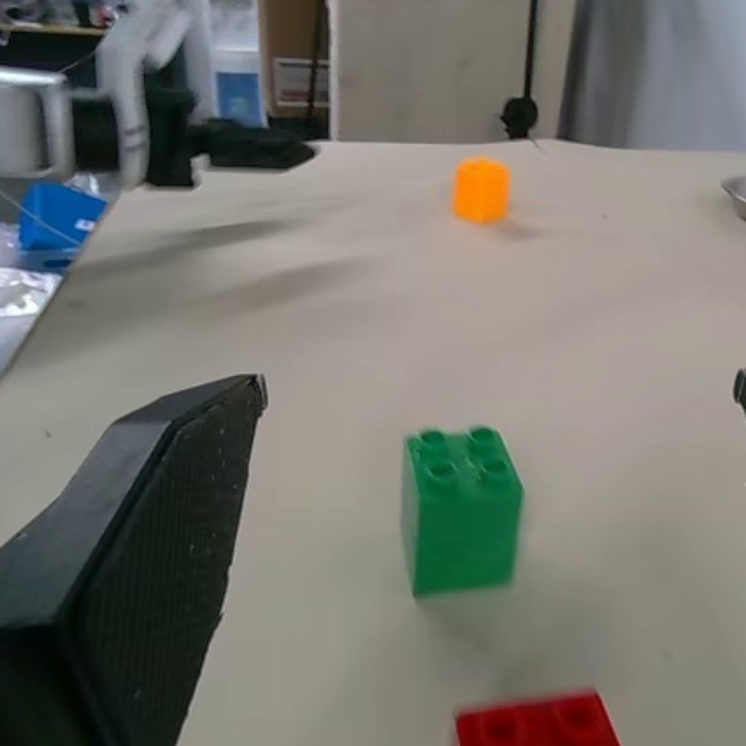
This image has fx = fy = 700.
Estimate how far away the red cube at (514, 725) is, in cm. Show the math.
Actual size ~ 3.3 cm
Opposite edges: (455, 725), (613, 725)
Size in the image = 613 - 455 = 158 px
Distance from the camera = focal length * actual size / size in the image = 700 * 3.3 / 158 = 14.6 cm
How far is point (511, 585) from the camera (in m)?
0.22
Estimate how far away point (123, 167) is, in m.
0.39
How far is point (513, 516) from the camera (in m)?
0.21
